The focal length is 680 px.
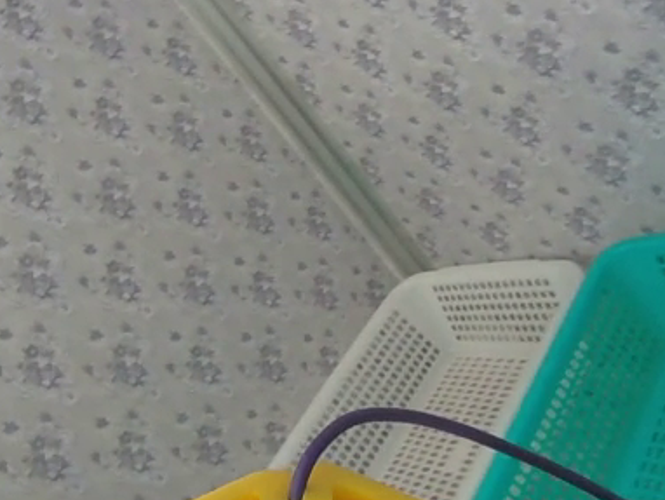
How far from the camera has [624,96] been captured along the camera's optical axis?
596 mm

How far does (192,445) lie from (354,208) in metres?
0.353

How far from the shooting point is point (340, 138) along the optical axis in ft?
2.761

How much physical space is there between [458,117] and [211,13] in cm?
30.6

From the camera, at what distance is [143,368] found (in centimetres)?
69.6

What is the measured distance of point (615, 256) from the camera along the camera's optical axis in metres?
0.643

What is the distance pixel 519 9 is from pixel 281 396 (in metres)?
0.481

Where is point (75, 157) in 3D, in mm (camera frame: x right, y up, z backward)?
(-262, 94, -676)

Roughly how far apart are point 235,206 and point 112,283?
173 millimetres

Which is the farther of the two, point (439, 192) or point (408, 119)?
point (439, 192)

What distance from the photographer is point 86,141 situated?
684mm

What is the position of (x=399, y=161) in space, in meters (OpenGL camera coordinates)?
(0.078, 0.105, -0.811)

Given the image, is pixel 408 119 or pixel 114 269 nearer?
pixel 114 269

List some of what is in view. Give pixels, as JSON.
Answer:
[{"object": "dark purple cable", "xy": [462, 432]}]

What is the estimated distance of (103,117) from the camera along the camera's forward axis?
69.9 centimetres

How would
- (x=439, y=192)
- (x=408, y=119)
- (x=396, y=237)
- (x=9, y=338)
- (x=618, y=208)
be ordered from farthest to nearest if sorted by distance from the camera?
1. (x=396, y=237)
2. (x=439, y=192)
3. (x=408, y=119)
4. (x=618, y=208)
5. (x=9, y=338)

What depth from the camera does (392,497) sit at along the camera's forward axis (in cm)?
8.2

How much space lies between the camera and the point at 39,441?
62.5cm
